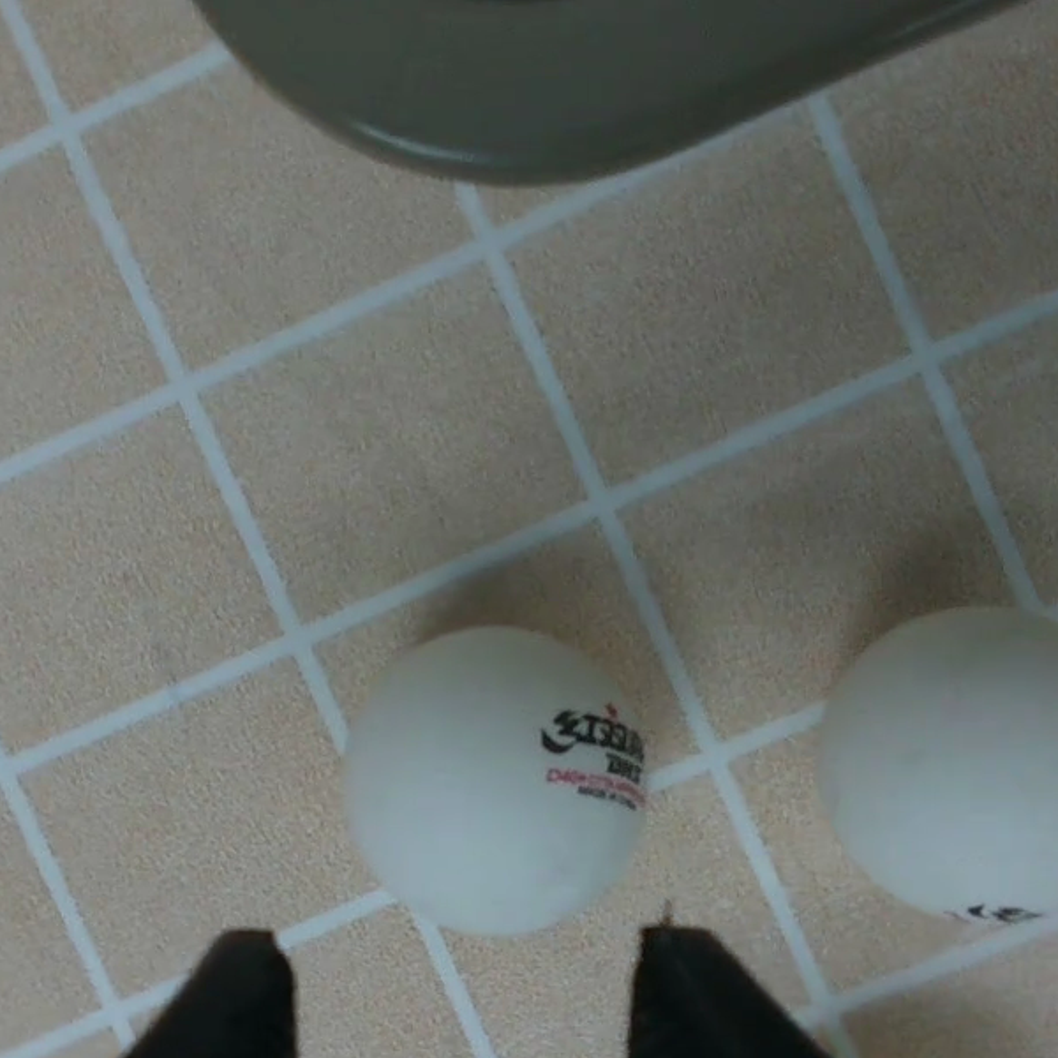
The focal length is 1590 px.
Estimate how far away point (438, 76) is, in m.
0.14
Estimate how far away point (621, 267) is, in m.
0.23
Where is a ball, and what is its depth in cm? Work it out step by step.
Position in the image: (492, 741)
Endpoints: (494, 628), (494, 935)
Apparent span = 935 - 628 = 307 px
Actual span ≈ 3.9 cm
Depth = focal length * actual span / apparent span = 1590 * 3.9 / 307 = 20.2 cm
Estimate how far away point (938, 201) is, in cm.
22.1
